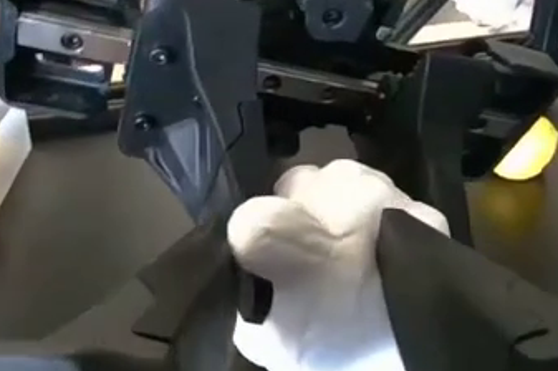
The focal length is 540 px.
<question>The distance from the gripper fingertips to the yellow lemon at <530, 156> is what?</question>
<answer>Distance from the fingertips to the yellow lemon at <530, 156>: 14.2 in.</answer>
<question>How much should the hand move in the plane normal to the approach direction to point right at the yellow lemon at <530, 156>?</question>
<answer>Shift 7.6 in to the right and 3.7 in down.</answer>
